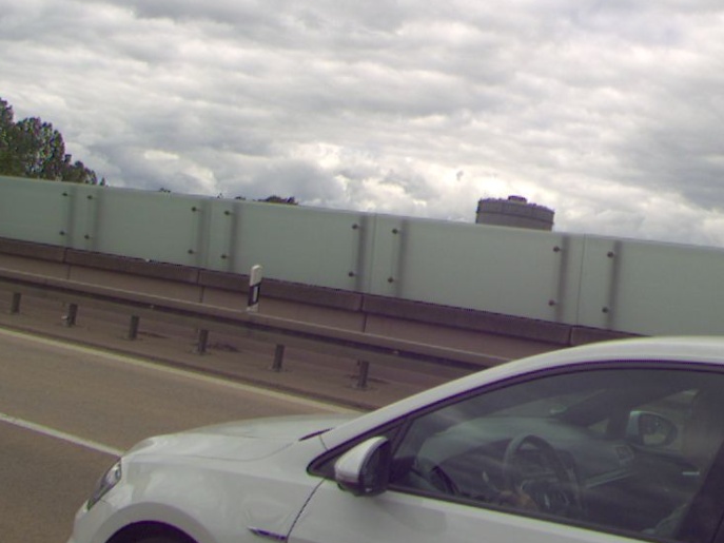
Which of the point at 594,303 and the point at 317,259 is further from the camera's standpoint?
the point at 317,259

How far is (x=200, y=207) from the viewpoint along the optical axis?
51.1ft

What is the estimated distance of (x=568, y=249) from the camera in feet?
38.5

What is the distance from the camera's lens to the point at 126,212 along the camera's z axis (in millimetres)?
16413

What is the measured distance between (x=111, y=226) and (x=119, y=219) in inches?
9.1

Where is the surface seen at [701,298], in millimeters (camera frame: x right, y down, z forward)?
(3625, 286, 10703)

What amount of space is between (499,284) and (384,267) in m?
1.78

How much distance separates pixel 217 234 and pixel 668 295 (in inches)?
273

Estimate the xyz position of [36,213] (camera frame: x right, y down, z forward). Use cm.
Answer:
(-524, -92, 1787)

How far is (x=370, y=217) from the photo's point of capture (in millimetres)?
13500

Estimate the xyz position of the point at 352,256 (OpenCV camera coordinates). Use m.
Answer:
(-0.08, -0.18, 13.80)

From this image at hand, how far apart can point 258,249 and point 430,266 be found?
2.96m

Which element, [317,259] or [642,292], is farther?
[317,259]

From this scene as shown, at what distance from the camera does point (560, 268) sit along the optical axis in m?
11.8

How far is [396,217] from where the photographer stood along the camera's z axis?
13.3 metres

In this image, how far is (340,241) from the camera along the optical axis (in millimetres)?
13905

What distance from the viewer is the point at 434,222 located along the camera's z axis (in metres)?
12.9

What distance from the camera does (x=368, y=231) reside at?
13624 millimetres

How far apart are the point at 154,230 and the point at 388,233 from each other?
4396mm

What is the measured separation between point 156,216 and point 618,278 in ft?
24.8
